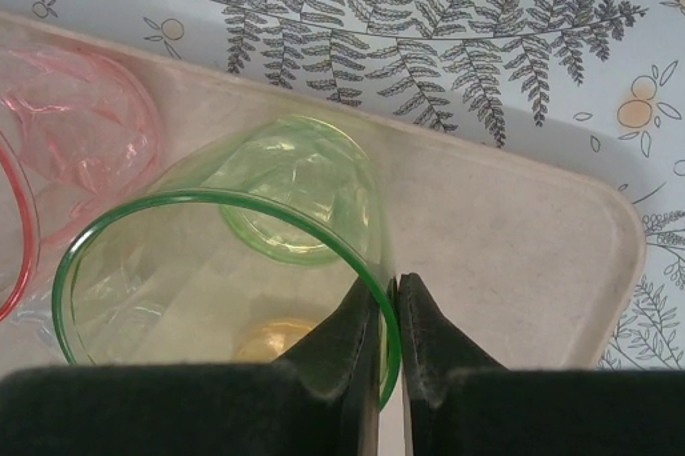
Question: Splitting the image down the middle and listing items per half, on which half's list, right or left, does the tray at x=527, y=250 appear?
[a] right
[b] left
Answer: [a]

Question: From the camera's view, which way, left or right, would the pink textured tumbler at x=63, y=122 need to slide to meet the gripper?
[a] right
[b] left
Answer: [a]

